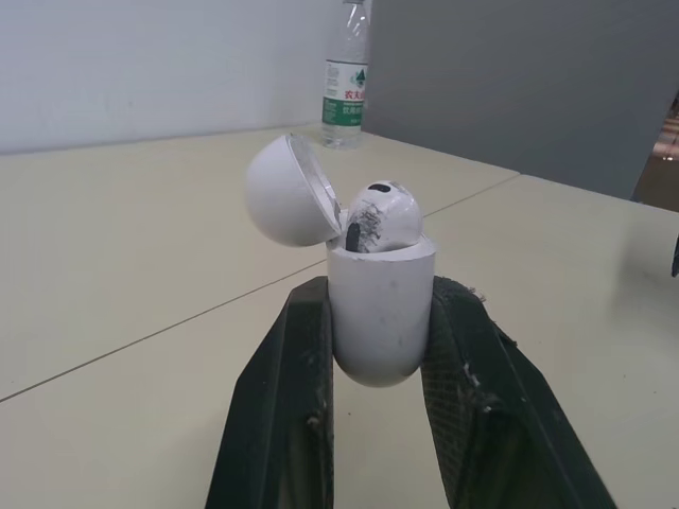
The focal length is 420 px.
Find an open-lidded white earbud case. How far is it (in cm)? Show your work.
Location: (380, 255)
Endpoints: (289, 135), (422, 358)
Size in the image = √((422 − 289)² + (358 − 135)²) = 260 px
Physical size ≈ 4.8 cm
Distance = focal length × physical size / size in the image = 420 × 4.8 / 260 = 7.8 cm
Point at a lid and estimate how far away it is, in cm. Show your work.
Location: (293, 207)
Endpoints: (264, 147), (312, 244)
Size in the image = √((312 − 264)² + (244 − 147)²) = 108 px
Physical size ≈ 1.9 cm
Distance = focal length × physical size / size in the image = 420 × 1.9 / 108 = 7.4 cm
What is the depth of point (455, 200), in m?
0.509
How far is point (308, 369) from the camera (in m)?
0.063
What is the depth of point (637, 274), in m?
0.375
